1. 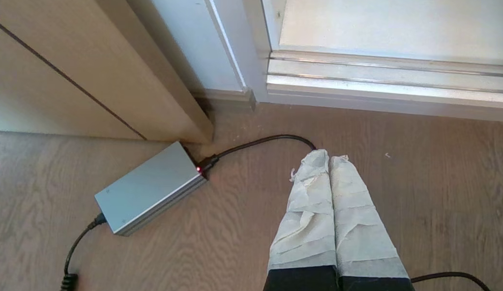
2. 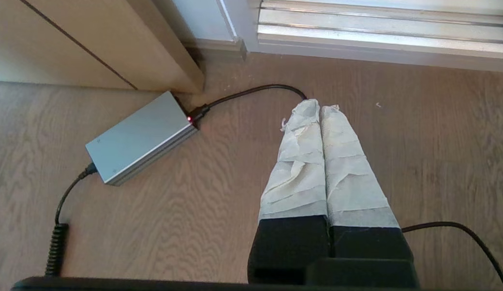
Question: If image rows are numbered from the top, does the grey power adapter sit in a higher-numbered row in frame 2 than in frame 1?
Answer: no

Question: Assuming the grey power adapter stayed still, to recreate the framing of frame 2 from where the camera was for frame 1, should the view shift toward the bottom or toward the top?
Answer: toward the bottom

